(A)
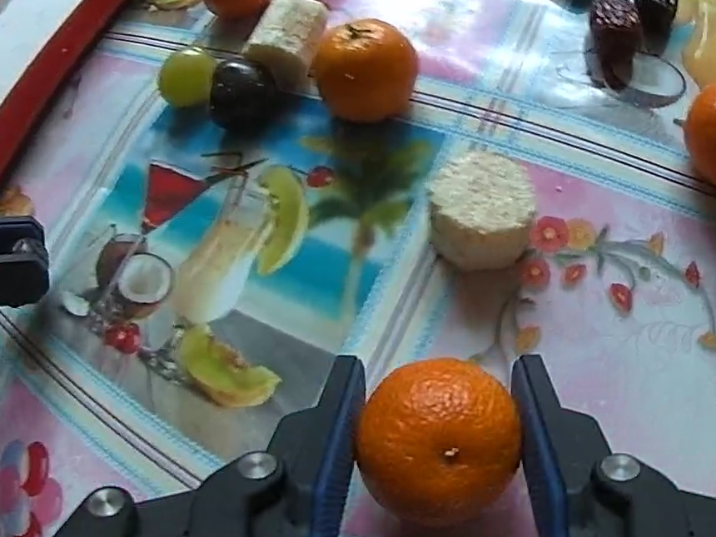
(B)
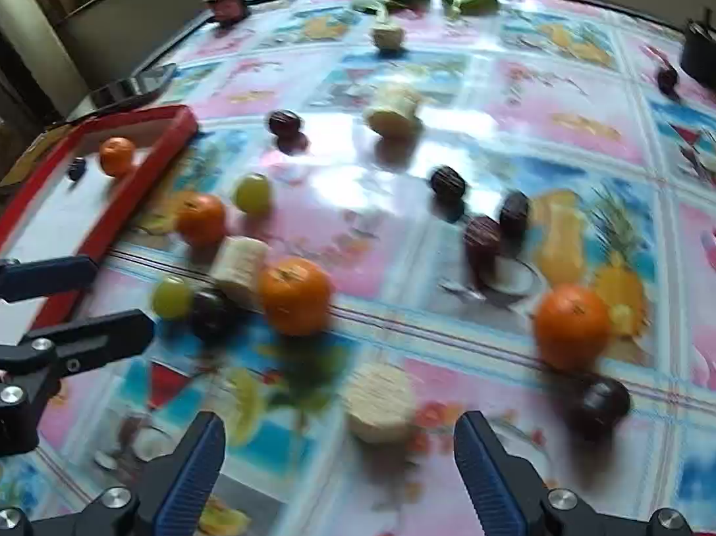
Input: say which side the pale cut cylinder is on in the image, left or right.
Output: Left
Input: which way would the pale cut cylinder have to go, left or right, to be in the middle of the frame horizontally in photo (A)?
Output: Left
